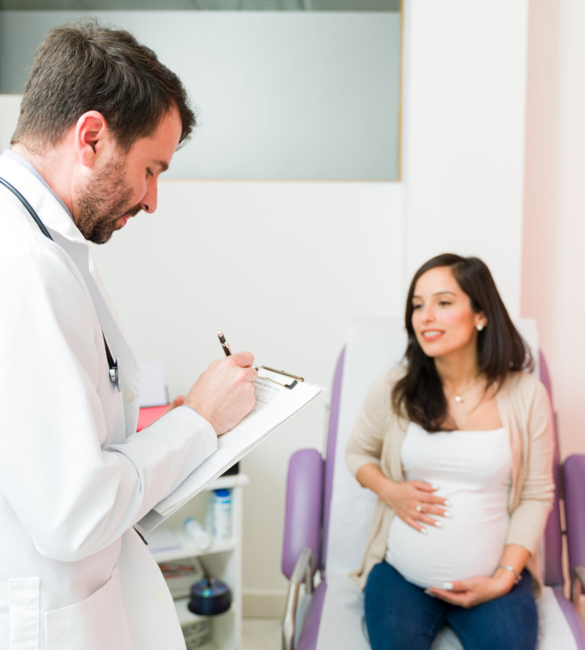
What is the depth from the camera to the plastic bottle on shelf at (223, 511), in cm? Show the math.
Edge pixels: (222, 488), (222, 541)
Actual span parallel to the image plane ≈ 15.1 cm
Span in pixels = 541 - 488 = 53 px
Focal length ≈ 580 px
Depth = focal length * actual span / span in pixels = 580 * 15.1 / 53 = 165.2 cm
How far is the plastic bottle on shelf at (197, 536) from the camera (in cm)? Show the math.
Edge pixels: (185, 520), (208, 547)
Actual span parallel to the image plane ≈ 10.3 cm
Span in pixels = sqrt((208 - 185)^2 + (547 - 520)^2) = 35 px
Depth = focal length * actual span / span in pixels = 580 * 10.3 / 35 = 170.7 cm
